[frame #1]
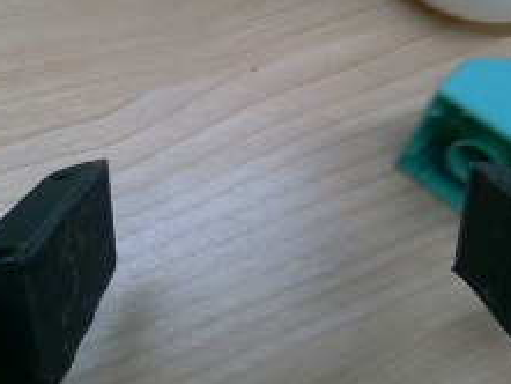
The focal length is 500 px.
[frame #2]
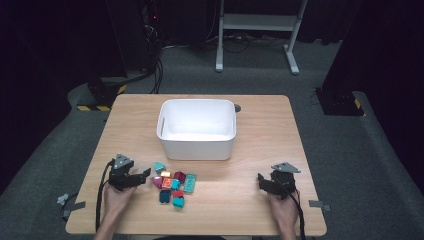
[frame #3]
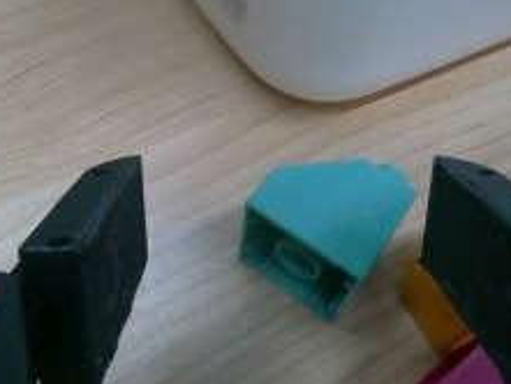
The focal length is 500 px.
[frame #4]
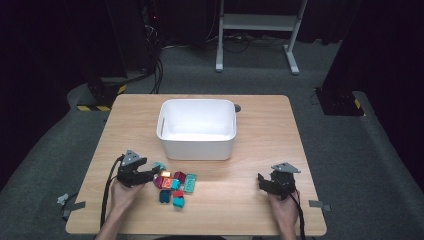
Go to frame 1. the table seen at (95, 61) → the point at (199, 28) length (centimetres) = 3
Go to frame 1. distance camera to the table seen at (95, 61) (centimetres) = 15
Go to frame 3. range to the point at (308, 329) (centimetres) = 13
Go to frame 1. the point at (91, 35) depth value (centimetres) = 15
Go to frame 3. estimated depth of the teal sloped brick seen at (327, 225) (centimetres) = 11
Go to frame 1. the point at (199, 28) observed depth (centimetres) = 16
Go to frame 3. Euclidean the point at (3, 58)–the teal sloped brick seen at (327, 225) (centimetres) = 13
